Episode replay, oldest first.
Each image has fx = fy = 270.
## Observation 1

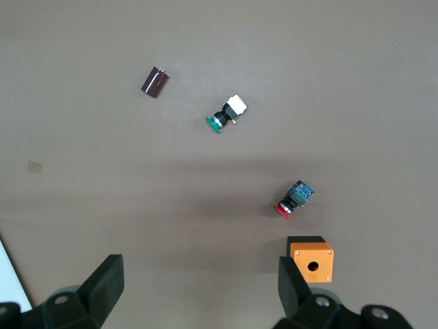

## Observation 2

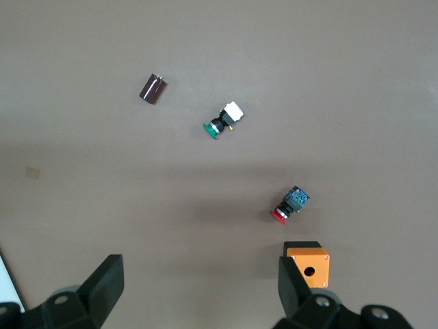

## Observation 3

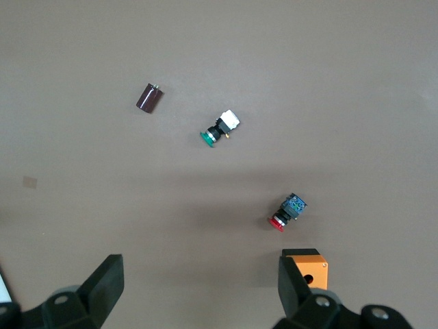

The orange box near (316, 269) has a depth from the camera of 52 cm.
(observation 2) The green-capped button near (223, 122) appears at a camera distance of 52 cm.
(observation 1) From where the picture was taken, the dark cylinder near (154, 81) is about 50 cm away.
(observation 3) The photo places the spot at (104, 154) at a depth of 55 cm.
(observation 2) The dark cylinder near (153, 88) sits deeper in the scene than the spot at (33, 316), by 40 cm.
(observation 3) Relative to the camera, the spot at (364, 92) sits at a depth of 53 cm.
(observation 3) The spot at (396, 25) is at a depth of 51 cm.
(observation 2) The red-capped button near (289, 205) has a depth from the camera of 54 cm.
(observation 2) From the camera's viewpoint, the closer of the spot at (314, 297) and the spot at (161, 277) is the spot at (314, 297).
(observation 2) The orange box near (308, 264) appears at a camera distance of 52 cm.
